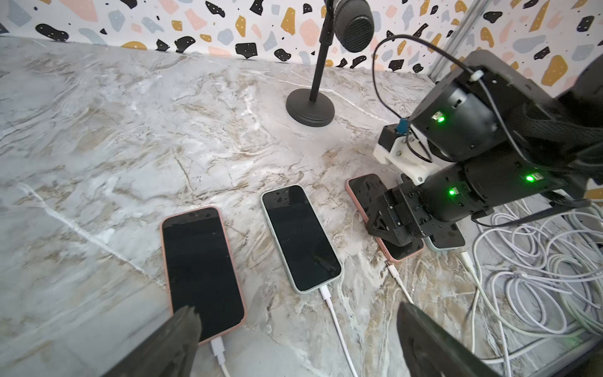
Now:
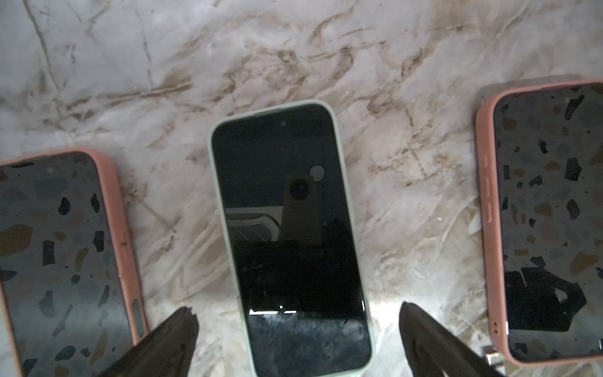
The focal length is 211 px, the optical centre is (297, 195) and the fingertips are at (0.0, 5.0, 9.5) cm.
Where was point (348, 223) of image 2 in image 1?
[317, 220]
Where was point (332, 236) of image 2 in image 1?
[313, 226]
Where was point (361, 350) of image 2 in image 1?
[336, 268]
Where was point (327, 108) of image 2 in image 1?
[300, 186]
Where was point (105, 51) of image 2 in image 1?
[213, 177]
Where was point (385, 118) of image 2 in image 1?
[319, 189]
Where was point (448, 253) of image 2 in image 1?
[355, 229]
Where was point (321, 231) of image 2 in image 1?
[309, 224]
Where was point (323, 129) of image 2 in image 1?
[300, 192]
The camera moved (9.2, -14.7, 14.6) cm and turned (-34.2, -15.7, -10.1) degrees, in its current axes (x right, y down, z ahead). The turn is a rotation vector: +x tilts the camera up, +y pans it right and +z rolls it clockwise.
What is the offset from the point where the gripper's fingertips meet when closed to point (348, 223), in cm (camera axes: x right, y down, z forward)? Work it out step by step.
Same point in image 1: (317, 220)
Lens distortion: small
Without the rotation = (317, 220) rotated by (34.2, 15.7, 10.1) degrees = (393, 92)
Disparity in y = 92 - 223 = -131 px
Pixels from centre = 92 - 195 = -103 px
Depth = (focal length × move down - pixels from centre × move ahead) / disparity = (211 × (-14.7) - (-103) × 14.6) / (-131) = (-3101.7 - (-1503.8)) / (-131) = -1597.9 / (-131) = 12.2 cm
Right of the camera = (x - centre x) × depth / focal length = (348 - 297) × 12.2 / 211 = 2.9 cm
Down from the camera = (y - centre y) × depth / focal length = (223 - 195) × 12.2 / 211 = 1.6 cm
Offset = (right, down, depth) - fingertips = (2.9, 1.6, 12.2) - (0.0, 5.0, 9.5) = (2.9, -3.4, 2.7) cm
Would the fingertips close on that exact spot? no
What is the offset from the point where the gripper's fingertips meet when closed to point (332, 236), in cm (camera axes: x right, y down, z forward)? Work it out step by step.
Same point in image 1: (313, 226)
Lens distortion: small
Without the rotation = (313, 226) rotated by (34.2, 15.7, 10.1) degrees = (386, 99)
Disparity in y = 99 - 236 = -137 px
Pixels from centre = 99 - 195 = -96 px
Depth = (focal length × move down - pixels from centre × move ahead) / disparity = (211 × (-14.7) - (-96) × 14.6) / (-137) = (-3101.7 - (-1401.6)) / (-137) = -1700.1 / (-137) = 12.4 cm
Right of the camera ≈ 2.0 cm
Down from the camera ≈ 2.2 cm
Offset = (right, down, depth) - fingertips = (2.0, 2.2, 12.4) - (0.0, 5.0, 9.5) = (2.0, -2.8, 2.9) cm
Would the fingertips close on that exact spot? no
